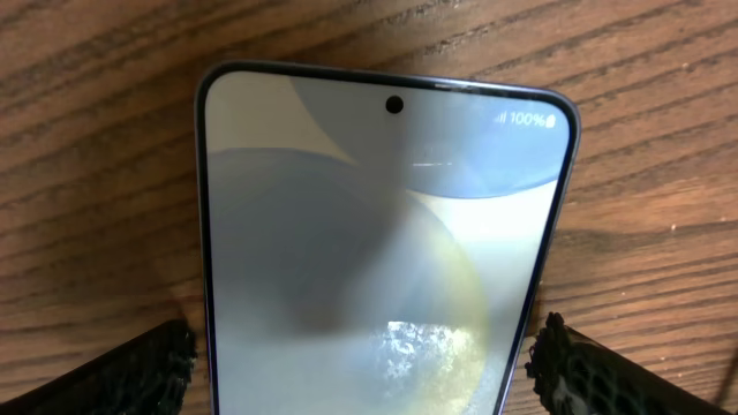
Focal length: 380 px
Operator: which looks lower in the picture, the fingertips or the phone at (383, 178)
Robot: The fingertips
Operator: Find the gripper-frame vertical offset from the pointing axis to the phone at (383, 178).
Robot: Up: 4.1 cm
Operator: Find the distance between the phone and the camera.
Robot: Approx. 8.5 cm
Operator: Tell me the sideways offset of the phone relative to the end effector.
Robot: Right: 0.4 cm
